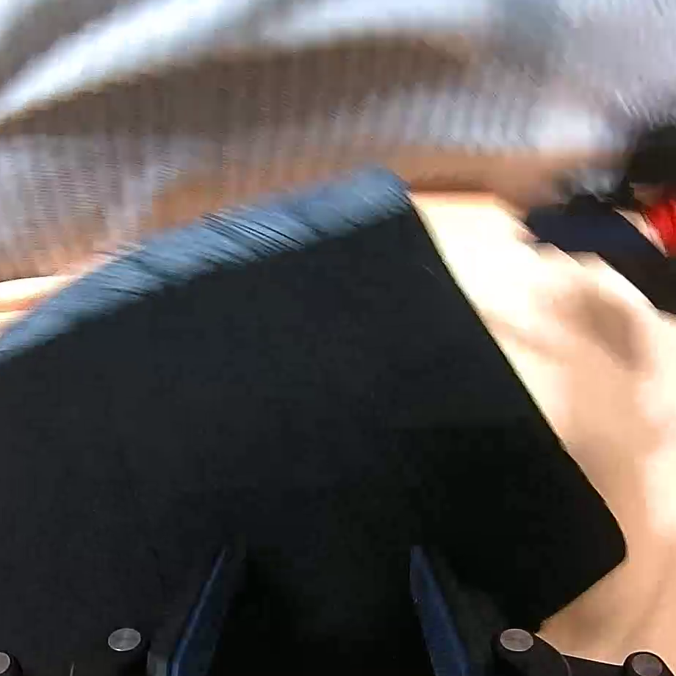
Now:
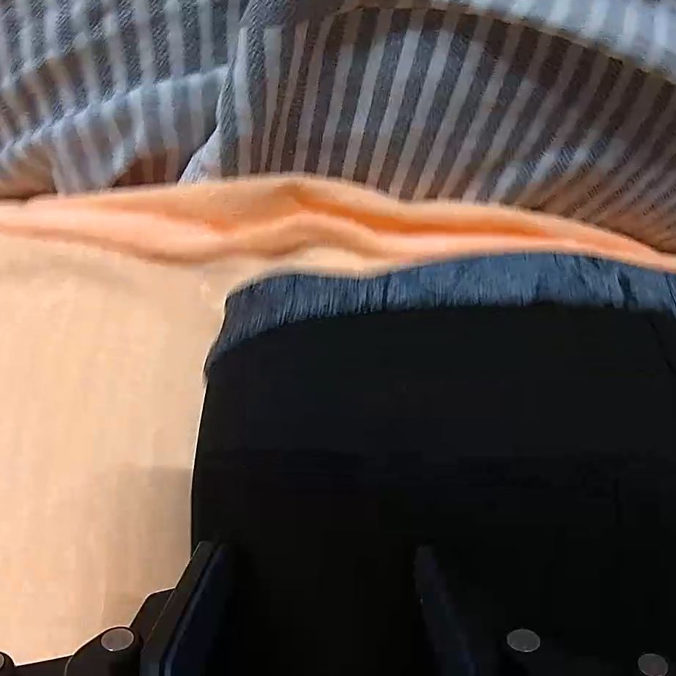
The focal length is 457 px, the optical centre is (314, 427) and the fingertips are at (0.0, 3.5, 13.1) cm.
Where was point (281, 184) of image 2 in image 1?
out of view
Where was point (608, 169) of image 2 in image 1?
[210, 165]
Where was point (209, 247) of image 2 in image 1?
out of view
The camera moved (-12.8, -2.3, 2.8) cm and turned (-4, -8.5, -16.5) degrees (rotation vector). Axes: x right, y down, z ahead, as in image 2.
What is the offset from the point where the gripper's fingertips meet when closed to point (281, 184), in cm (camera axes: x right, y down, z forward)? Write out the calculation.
Match in image 1: out of view, so can't triangulate
Depth ≈ 19.8 cm
Right of the camera ≈ -1.6 cm
Down from the camera ≈ -11.8 cm
From the fingertips = (right, down, depth) − fingertips = (-1.6, -11.8, 19.8) − (0.0, 3.5, 13.1) = (-1.6, -15.3, 6.7) cm
Would the fingertips close on that exact spot? no
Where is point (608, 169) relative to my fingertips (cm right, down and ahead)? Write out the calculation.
Match in image 1: (210, 165)
Lens distortion: too large to triangulate
Depth ≈ 16.8 cm
Right of the camera ≈ 14.9 cm
Down from the camera ≈ -13.1 cm
From the fingertips = (right, down, depth) − fingertips = (14.9, -13.1, 16.8) − (0.0, 3.5, 13.1) = (14.9, -16.6, 3.7) cm
Would the fingertips close on that exact spot? no
